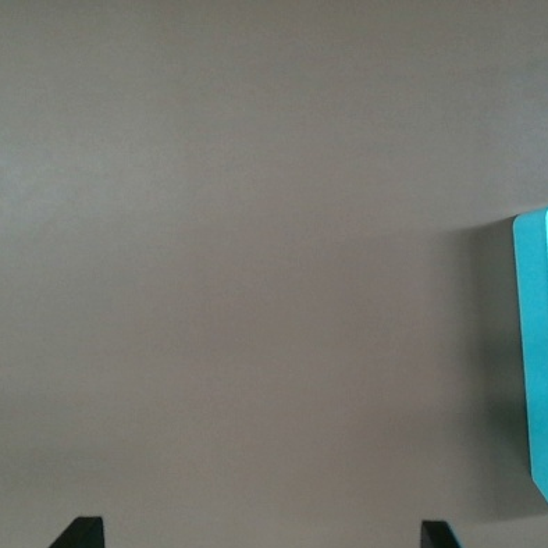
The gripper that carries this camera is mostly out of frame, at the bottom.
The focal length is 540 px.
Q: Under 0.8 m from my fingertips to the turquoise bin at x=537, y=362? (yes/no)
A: Yes.
